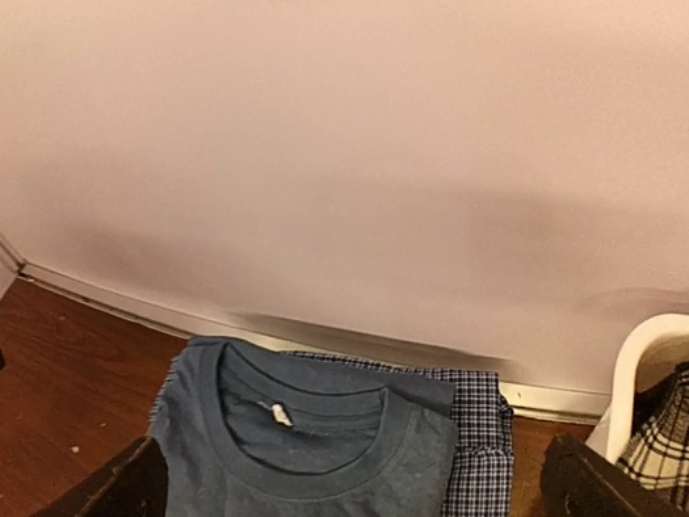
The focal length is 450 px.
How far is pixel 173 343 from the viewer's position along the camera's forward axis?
19.54 inches

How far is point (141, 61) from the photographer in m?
0.247

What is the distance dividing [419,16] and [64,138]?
0.345 metres

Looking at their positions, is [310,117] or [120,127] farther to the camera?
[120,127]

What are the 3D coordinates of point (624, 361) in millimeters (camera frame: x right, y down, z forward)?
(146, 56, 197)

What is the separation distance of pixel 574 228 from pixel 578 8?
0.125 m

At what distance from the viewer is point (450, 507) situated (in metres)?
0.268

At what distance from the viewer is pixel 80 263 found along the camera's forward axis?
22.30 inches

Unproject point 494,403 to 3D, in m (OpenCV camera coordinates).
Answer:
(0.113, 0.111, 0.314)

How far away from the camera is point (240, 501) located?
0.295 m

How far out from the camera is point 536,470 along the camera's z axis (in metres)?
0.318

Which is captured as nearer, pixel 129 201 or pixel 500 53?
pixel 500 53

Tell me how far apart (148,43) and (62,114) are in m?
0.157

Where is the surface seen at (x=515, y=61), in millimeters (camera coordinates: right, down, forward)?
(75, -85, 171)

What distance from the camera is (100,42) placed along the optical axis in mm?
246

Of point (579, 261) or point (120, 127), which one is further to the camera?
point (120, 127)

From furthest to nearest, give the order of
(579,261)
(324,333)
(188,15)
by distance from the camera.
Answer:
(324,333) > (579,261) > (188,15)

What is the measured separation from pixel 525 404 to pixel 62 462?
0.504 metres

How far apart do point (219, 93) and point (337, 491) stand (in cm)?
27.6

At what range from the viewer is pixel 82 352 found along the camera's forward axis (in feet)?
1.698

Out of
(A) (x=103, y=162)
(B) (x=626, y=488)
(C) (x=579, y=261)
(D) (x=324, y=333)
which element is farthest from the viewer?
(D) (x=324, y=333)

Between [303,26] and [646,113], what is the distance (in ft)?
0.548

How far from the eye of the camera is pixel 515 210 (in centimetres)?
23.5
